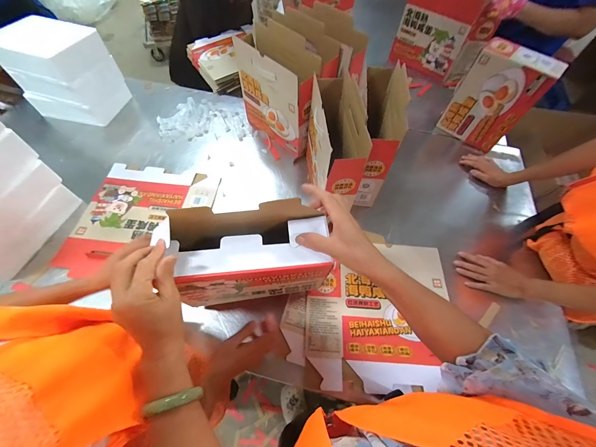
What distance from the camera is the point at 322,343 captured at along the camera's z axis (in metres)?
0.578

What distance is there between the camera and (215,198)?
2.525ft

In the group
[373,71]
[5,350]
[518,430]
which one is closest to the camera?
[518,430]

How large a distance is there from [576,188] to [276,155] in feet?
2.561

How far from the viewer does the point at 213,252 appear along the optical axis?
39.3cm

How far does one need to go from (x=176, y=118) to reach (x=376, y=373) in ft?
3.306

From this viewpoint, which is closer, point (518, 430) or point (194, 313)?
point (518, 430)

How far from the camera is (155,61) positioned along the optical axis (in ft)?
7.429

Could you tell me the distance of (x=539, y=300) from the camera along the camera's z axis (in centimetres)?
61.8

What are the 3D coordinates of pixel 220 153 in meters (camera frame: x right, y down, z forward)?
(-0.267, -0.241, 0.871)

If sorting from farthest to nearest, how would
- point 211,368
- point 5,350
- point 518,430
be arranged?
point 211,368
point 5,350
point 518,430

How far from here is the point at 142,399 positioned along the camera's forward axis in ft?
1.035

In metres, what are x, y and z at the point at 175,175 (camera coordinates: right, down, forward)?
(-0.393, -0.153, 0.810)

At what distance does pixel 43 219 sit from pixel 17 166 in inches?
5.61

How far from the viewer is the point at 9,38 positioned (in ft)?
2.406

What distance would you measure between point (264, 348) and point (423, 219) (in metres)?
0.653

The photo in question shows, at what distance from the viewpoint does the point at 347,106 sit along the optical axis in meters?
0.648

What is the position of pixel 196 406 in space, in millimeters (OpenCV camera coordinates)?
(-130, 234, 322)

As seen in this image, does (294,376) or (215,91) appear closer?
(294,376)

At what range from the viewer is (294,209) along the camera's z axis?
0.381 metres

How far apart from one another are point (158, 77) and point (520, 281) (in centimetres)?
281.3

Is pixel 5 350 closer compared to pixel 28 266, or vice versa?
pixel 5 350

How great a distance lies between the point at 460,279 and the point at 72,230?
3.484ft
